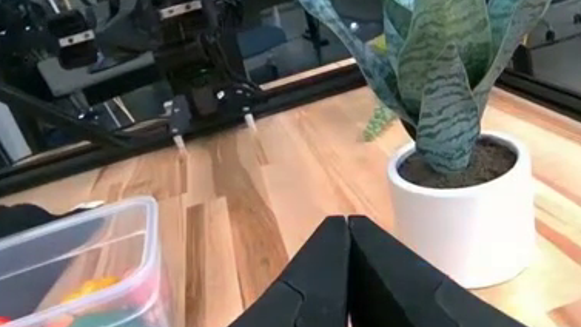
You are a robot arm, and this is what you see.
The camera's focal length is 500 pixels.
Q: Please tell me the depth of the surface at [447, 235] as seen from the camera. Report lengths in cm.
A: 31.7 centimeters
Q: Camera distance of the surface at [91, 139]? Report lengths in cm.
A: 73.7 centimeters
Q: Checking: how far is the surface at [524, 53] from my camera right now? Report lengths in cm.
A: 66.0 centimeters
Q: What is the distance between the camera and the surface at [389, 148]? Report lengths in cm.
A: 55.7 centimeters
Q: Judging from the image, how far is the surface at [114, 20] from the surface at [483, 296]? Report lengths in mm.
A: 424 millimeters
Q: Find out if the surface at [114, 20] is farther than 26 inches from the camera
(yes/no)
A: no
